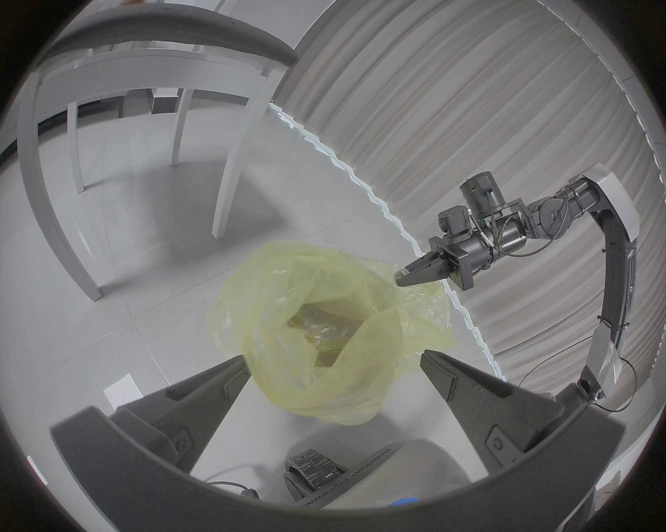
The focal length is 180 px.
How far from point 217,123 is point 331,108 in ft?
3.15

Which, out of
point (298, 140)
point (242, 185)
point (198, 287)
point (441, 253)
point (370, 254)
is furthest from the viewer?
point (298, 140)

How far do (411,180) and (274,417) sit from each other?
1457 millimetres

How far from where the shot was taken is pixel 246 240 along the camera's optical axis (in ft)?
1.59

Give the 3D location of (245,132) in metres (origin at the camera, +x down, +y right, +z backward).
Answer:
(-0.228, -0.151, -0.240)

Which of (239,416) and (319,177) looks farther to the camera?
(319,177)

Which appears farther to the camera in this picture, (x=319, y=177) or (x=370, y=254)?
(x=319, y=177)

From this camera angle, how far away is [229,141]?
69.3cm

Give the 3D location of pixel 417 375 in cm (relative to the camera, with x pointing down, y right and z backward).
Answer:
(42.1, 32.0, -59.5)

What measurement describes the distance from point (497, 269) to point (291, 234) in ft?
4.59

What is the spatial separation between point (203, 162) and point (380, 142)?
1.17 metres

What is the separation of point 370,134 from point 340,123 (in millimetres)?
279

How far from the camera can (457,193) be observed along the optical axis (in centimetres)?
102.5

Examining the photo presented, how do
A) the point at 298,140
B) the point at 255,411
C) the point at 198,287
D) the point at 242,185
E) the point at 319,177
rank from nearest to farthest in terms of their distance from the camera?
the point at 255,411 < the point at 198,287 < the point at 242,185 < the point at 319,177 < the point at 298,140

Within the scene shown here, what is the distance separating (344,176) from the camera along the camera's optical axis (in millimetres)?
1289

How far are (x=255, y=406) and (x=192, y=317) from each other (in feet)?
0.72

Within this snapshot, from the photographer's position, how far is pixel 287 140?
3.587 feet

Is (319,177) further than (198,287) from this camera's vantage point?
Yes

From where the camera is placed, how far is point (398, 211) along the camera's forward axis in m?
1.31

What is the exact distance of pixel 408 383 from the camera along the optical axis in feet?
1.79

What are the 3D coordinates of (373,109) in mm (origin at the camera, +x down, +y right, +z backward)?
(-1187, 289, -1063)

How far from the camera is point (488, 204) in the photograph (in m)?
0.20

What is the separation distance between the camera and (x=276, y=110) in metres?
1.43
